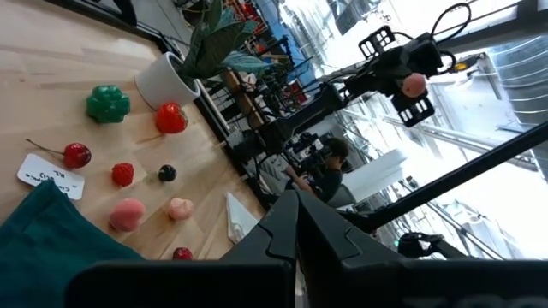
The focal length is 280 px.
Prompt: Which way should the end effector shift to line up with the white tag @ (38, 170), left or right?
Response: left

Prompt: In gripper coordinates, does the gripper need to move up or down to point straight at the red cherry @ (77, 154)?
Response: down

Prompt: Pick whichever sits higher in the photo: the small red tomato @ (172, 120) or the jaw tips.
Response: the small red tomato @ (172, 120)

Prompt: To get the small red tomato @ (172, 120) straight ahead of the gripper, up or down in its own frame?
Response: down

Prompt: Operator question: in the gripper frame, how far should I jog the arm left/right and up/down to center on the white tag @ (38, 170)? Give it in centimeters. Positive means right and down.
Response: [-21.8, 3.8]

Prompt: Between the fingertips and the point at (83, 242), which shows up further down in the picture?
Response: the point at (83, 242)

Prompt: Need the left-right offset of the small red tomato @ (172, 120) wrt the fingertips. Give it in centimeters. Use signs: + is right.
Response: -18.8

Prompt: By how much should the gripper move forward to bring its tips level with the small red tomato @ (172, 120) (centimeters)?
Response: 36.9

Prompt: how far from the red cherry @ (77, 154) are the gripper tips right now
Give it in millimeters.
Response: 260

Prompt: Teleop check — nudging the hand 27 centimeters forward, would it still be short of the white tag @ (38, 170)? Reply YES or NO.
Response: NO

